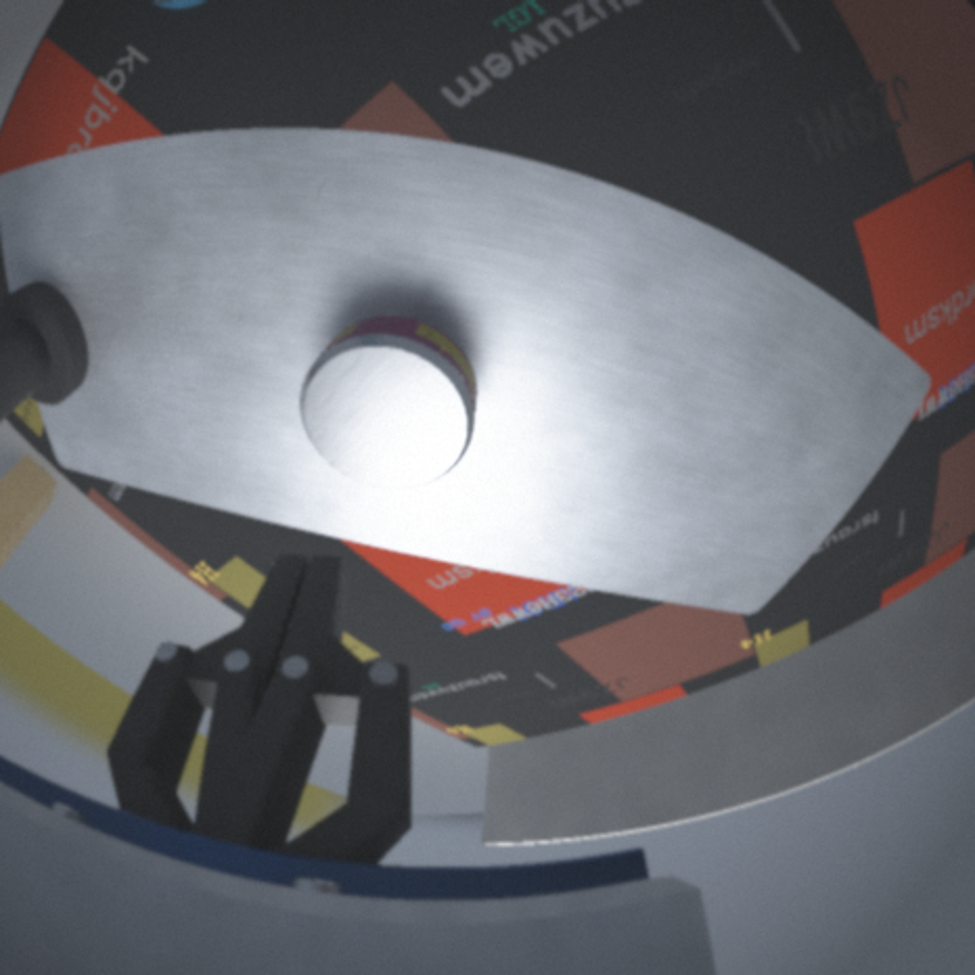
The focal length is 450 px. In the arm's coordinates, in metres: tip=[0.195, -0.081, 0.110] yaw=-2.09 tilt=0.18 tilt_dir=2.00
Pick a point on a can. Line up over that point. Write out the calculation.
Can: pixel (390, 402)
Where the gripper would land: (398, 365)
Gap right in the picture ≈ -0.004 m
Gap up in the picture ≈ -0.019 m
Picture right, in the arm's axes = (cos(yaw), sin(yaw)) = (cos(-2.09), sin(-2.09)) = (-0.496, -0.868)
Picture up, in the arm's axes = (-sin(yaw), cos(yaw)) = (0.868, -0.496)
Move = gap right * picture right + gap up * picture up = -0.004 * (-0.496, -0.868) + (-0.019) * (0.868, -0.496) = (-0.015, 0.013) m
Target = tip + move = (0.195, -0.081) + (-0.015, 0.013) = (0.180, -0.068) m
Distance to move = sqrt((-0.015)^2 + 0.013^2) = 0.01985 m
Already lined up (within 0.02 m)? 0.01985 < 0.02, so yes
